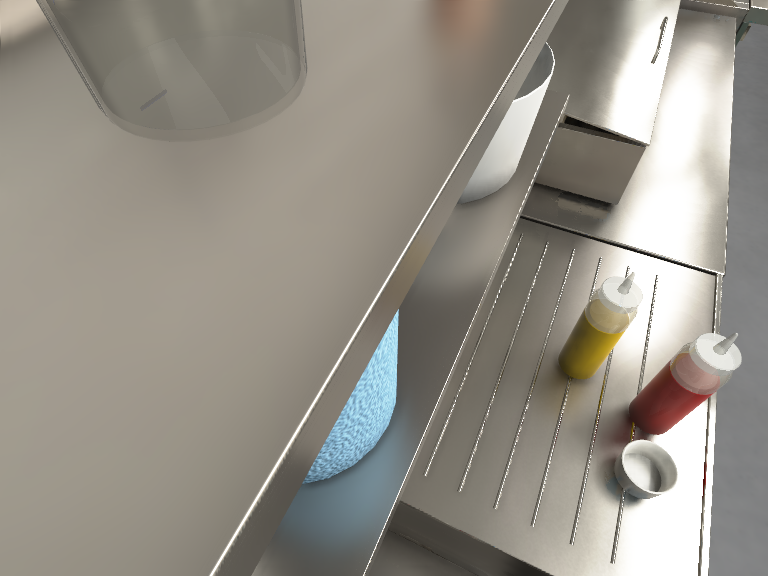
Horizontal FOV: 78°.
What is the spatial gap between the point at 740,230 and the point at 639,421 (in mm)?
2049

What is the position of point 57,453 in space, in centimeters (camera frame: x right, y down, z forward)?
(-8.2, 4.1, 11.9)

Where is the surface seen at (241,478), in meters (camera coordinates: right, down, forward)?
(-0.034, 0.046, 0.115)

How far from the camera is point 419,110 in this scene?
21.2 centimetres

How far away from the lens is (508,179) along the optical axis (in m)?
0.668

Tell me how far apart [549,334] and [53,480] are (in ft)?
2.903

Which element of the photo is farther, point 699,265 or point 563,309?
point 699,265

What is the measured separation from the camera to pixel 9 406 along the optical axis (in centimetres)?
12.7

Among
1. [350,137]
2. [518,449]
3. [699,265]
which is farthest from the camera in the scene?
[699,265]

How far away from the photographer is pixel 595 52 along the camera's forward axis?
3.824ft

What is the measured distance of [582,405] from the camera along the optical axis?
820 millimetres

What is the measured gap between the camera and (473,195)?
641 millimetres

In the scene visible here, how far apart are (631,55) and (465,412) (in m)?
0.987

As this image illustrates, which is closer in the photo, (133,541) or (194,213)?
(133,541)

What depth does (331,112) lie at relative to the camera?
21.1cm

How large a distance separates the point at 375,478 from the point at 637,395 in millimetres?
560

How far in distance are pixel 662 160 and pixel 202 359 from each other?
138.0cm

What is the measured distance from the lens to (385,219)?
0.557ft

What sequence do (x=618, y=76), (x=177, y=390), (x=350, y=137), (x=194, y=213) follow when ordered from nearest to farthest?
(x=177, y=390), (x=194, y=213), (x=350, y=137), (x=618, y=76)

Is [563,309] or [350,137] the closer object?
[350,137]

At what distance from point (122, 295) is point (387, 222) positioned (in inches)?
3.51

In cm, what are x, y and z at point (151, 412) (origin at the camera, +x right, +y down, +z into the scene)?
(-6.1, 3.3, 12.6)

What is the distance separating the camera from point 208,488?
0.114m
